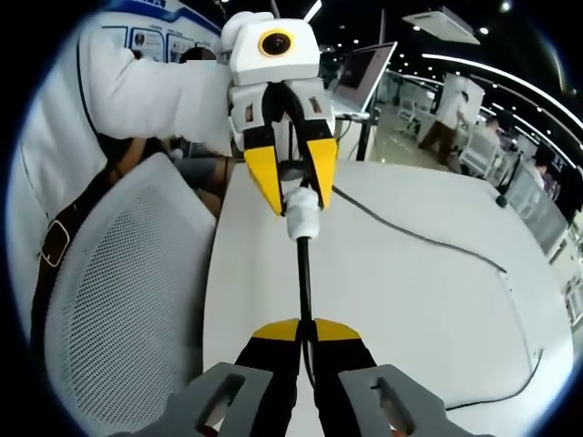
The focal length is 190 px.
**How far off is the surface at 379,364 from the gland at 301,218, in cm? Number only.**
20

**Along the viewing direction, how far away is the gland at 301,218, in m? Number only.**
0.11

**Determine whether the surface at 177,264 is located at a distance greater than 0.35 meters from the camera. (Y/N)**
N

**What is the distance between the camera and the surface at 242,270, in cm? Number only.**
26

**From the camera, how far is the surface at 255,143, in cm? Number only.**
13

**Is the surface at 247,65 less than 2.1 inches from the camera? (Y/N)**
N

